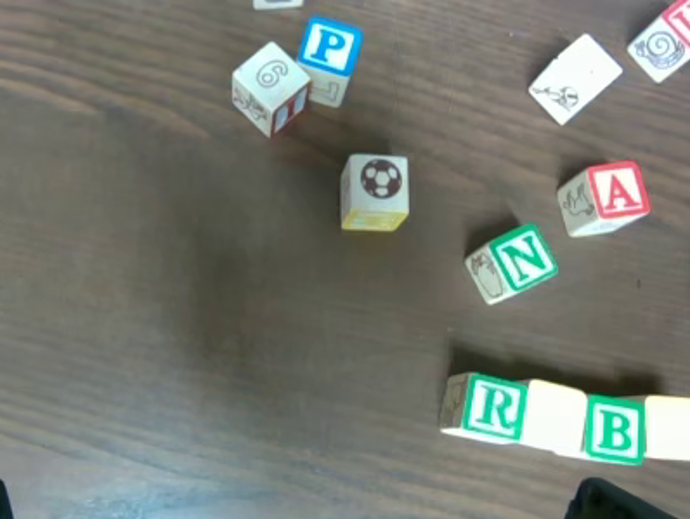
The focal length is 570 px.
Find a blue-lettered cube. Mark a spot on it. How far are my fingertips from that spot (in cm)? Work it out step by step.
Where the fingertips would meet: at (279, 512), depth ≈ 9.5 cm
Blue-lettered cube: at (333, 37), depth ≈ 29.7 cm
Ahead = object depth - fingertip depth = 29.7 - 9.5 = 20.2 cm
Right of the fingertips ≈ 2.7 cm
Down from the fingertips ≈ -17.9 cm
Straight-line distance = sqrt(ahead^2 + right^2 + down^2) = sqrt(20.2^2 + 2.7^2 + (-17.9)^2) = 27.1 cm
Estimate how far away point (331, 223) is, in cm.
30.9
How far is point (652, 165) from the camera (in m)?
0.333
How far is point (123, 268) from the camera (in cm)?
29.5
